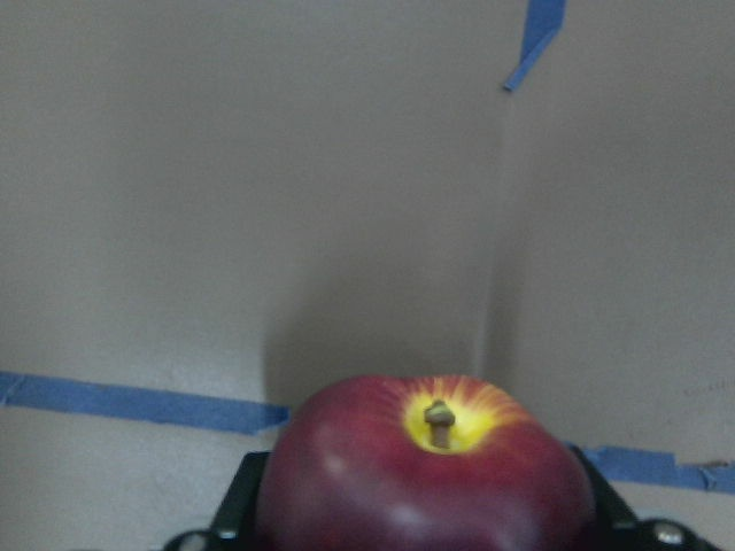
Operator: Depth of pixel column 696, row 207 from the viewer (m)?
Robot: Maybe 0.145 m.
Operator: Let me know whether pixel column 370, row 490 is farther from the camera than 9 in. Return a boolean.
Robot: false
